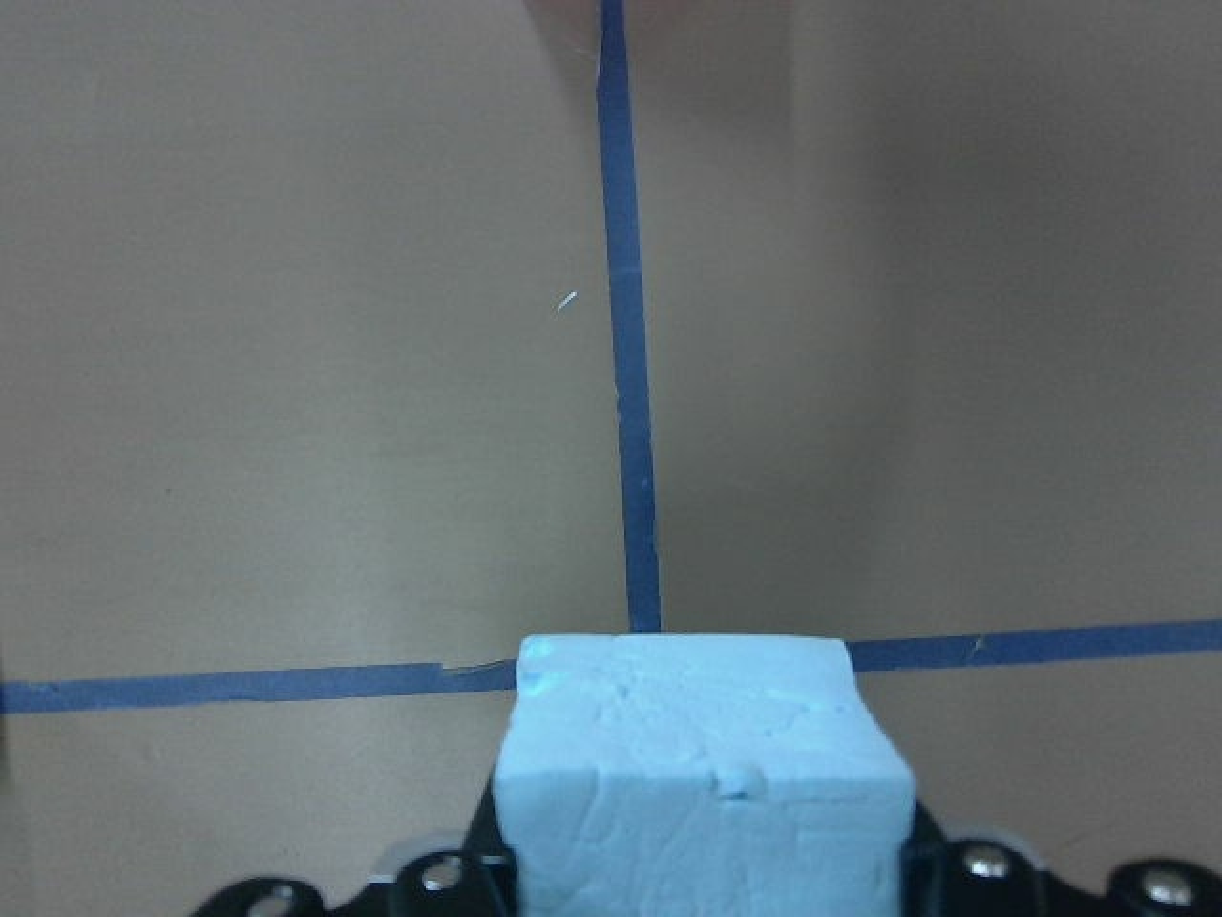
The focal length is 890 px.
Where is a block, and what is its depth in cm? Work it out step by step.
Pixel: (684, 774)
Opposite edges: (495, 775), (911, 775)
Size in the image = 911 - 495 = 416 px
Physical size ≈ 5.9 cm
Distance from the camera = focal length * physical size / size in the image = 890 * 5.9 / 416 = 12.6 cm
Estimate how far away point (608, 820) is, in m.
0.123
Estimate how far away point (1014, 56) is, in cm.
25.6
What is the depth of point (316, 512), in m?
0.273
